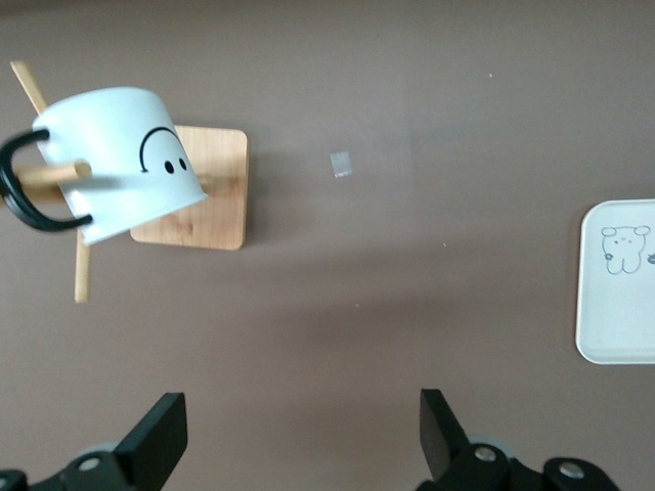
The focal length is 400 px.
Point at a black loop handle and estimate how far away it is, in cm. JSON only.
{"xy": [14, 196], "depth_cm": 23.2}
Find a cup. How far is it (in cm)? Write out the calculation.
Pixel: (117, 128)
Edges: (65, 100), (118, 233)
Span in the image = √((118 − 65)² + (233 − 100)²) = 143 px
True span ≈ 9.4 cm
Depth = focal length × true span ÷ span in the image = 400 × 9.4 ÷ 143 = 26.3 cm
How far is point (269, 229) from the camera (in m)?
0.54
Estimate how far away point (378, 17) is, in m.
0.49
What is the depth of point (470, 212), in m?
0.52
